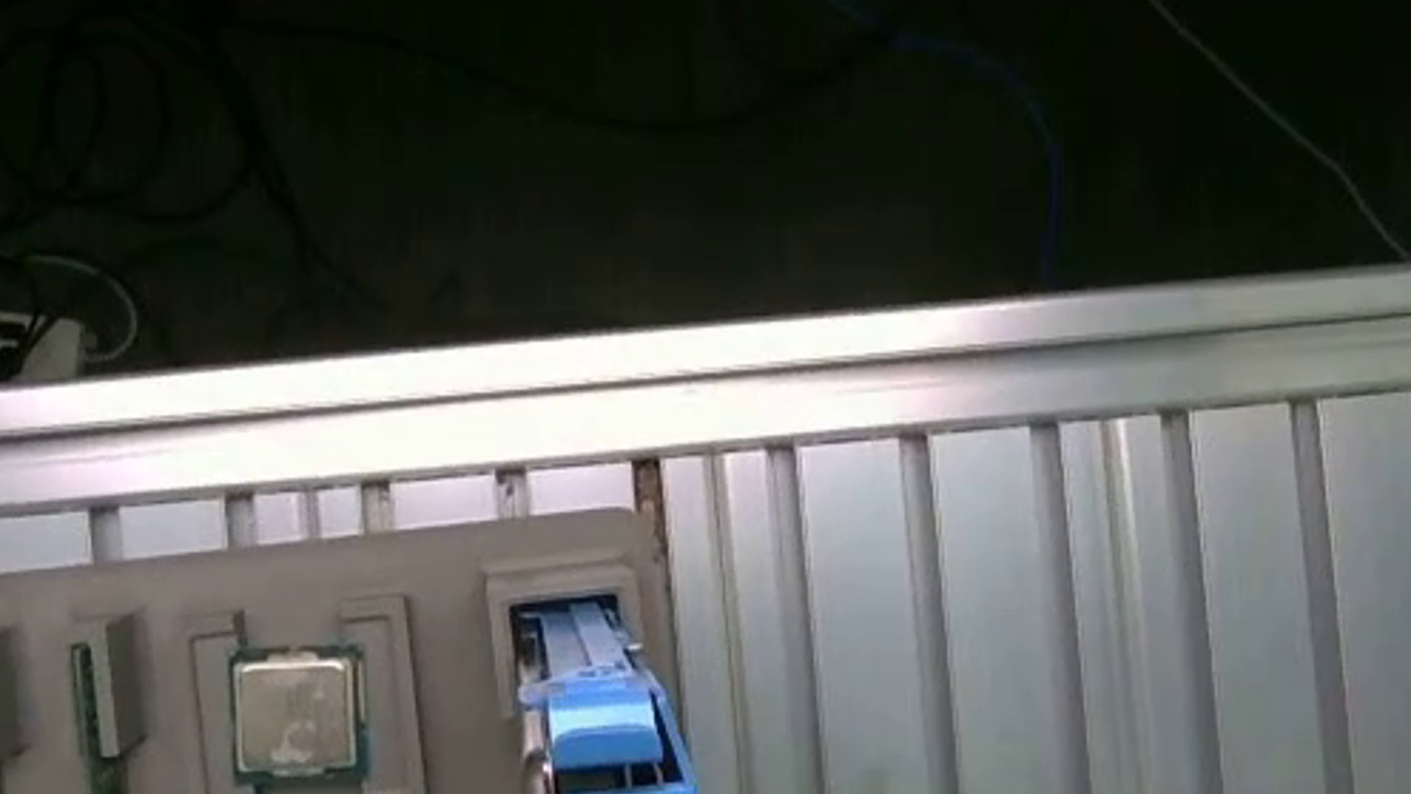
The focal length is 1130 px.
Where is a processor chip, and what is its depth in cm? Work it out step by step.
Pixel: (297, 707)
Edge pixels: (233, 718), (359, 712)
Apparent span = √((359 - 233)² + (718 - 712)²) = 126 px
True span ≈ 3.4 cm
Distance = focal length · true span / apparent span = 1130 · 3.4 / 126 = 30.5 cm
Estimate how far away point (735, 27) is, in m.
1.148
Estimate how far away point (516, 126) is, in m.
1.142
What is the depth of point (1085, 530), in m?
0.331
